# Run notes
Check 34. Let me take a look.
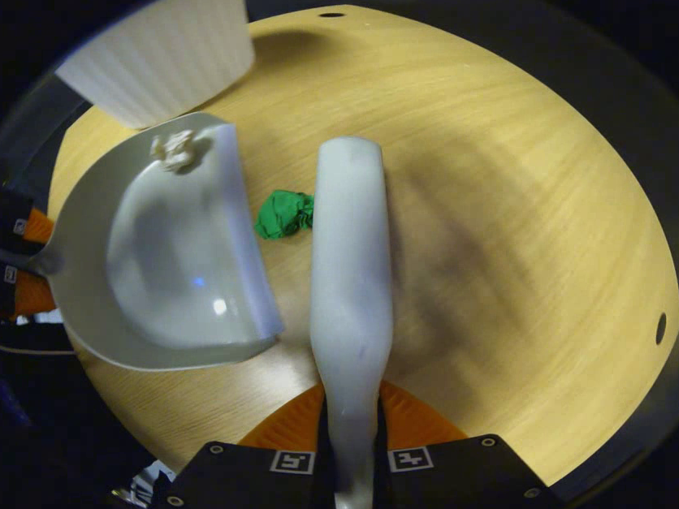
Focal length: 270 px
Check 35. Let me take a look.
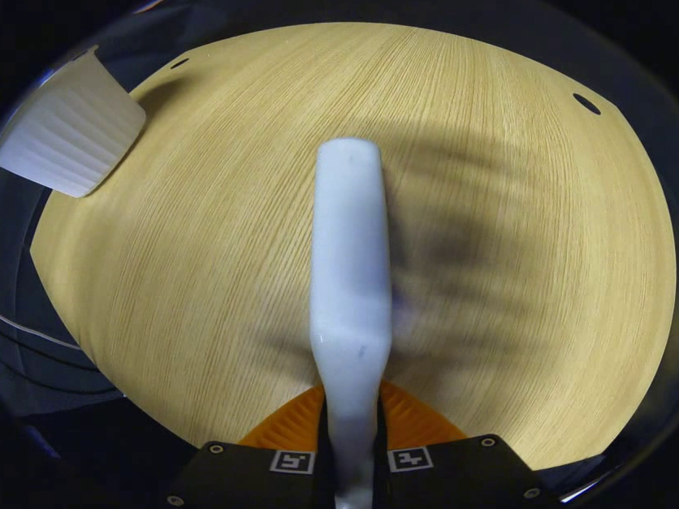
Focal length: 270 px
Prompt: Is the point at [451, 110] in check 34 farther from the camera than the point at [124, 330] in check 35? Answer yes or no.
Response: Yes

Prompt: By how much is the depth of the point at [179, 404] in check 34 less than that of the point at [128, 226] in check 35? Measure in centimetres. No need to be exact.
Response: 3 centimetres

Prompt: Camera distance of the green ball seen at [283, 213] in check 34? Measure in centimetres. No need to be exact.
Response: 16 centimetres

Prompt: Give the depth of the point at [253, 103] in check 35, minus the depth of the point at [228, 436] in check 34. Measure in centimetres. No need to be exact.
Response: 5 centimetres

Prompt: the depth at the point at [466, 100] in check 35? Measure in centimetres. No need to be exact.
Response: 16 centimetres

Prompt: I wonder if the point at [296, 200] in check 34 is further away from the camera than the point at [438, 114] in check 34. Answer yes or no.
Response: No

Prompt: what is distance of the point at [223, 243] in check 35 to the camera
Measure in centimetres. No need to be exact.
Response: 16 centimetres

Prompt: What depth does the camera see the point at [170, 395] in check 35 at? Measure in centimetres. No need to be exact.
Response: 14 centimetres

